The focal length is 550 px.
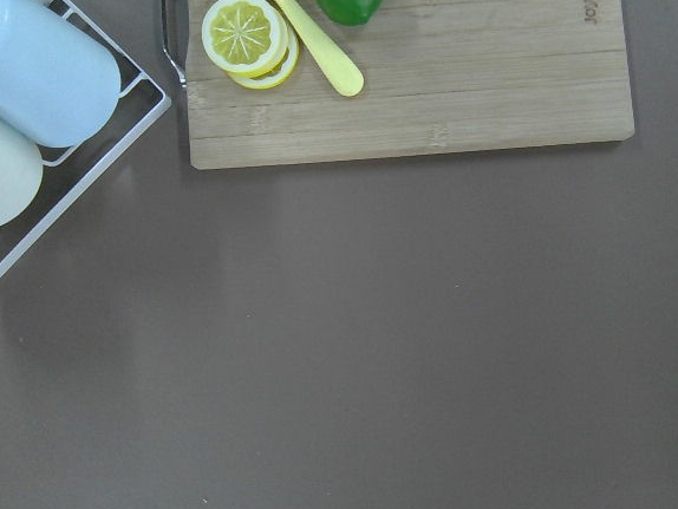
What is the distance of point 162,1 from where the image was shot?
439mm

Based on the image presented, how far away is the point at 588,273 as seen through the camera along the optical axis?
0.413 meters

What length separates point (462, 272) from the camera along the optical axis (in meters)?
0.417

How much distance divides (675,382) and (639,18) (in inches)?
11.03

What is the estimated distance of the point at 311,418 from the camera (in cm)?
41.7

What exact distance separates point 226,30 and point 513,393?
0.344m

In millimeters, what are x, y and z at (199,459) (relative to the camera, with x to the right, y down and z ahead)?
(-106, 156, 420)

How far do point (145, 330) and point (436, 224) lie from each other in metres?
0.238

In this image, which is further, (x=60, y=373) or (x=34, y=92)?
(x=60, y=373)

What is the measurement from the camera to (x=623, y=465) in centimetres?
40.4

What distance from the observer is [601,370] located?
40.9cm

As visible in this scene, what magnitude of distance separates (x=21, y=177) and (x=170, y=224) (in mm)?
112

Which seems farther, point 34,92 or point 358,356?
point 358,356

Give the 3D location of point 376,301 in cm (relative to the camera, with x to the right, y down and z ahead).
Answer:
(2.8, 3.6, 41.9)

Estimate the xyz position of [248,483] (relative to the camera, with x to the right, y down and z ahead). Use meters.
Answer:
(-0.068, 0.173, 0.417)

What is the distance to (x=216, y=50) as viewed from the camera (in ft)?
1.328

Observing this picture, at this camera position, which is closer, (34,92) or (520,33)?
(34,92)

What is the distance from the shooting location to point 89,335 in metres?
0.429

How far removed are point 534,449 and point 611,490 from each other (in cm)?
6.4

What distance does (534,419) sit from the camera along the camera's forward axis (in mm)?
409

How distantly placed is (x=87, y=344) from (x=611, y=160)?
426 mm
